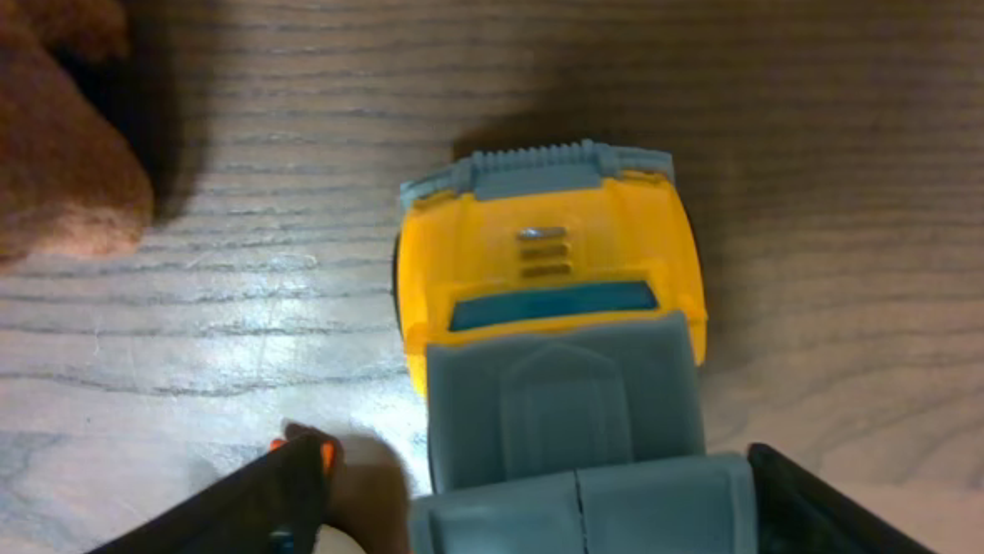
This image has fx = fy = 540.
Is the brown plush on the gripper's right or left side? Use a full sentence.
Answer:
To center on the brown plush, the arm must translate left.
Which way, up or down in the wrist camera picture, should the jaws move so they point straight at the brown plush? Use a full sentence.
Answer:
In the camera picture, the jaws need to travel toward the brown plush by going up.
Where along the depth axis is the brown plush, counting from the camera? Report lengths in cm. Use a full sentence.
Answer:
From where the picture was taken, the brown plush is about 10.2 cm away.
